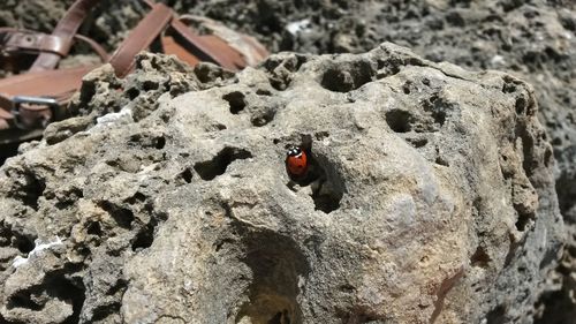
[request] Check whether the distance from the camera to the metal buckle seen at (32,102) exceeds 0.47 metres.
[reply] No
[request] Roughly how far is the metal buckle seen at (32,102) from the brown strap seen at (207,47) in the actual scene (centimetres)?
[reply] Around 7.5 centimetres
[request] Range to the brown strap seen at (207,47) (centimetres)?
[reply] Around 38.7 centimetres
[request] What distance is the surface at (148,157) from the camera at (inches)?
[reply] Around 11.9 inches
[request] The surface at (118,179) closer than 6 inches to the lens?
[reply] No
